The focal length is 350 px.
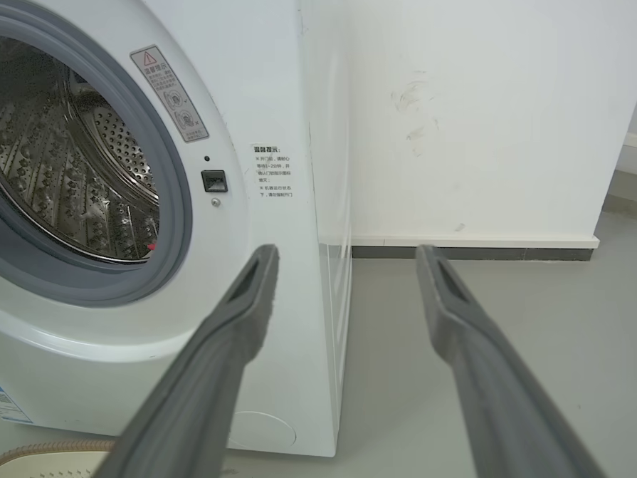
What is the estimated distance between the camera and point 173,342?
0.474m

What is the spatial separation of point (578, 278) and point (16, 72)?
127.6cm

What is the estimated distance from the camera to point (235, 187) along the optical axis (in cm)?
34.7

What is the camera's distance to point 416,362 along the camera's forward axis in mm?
725

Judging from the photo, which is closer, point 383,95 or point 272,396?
point 272,396

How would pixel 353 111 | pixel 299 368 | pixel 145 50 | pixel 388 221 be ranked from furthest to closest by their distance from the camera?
pixel 388 221 > pixel 353 111 > pixel 299 368 > pixel 145 50

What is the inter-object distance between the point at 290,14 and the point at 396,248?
849 millimetres

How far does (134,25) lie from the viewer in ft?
0.934

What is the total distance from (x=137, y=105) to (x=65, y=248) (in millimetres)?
335

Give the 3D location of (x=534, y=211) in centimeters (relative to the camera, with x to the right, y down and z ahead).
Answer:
(58.7, -7.6, 91.3)

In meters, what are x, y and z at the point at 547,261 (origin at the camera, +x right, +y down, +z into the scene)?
(0.665, 0.066, 0.975)

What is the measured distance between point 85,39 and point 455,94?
0.746m

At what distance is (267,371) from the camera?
0.461 meters

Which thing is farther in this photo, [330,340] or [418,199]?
[418,199]

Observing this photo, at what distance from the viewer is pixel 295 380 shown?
46.4cm

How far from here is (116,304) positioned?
0.459m

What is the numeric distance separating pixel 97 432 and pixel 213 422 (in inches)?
28.46

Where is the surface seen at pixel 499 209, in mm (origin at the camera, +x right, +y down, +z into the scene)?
(493, -81, 928)

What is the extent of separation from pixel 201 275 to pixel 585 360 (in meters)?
0.768

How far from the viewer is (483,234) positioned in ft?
3.194

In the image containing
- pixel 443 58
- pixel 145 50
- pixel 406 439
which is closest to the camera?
pixel 145 50

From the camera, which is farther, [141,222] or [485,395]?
[141,222]

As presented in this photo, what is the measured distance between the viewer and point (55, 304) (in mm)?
482
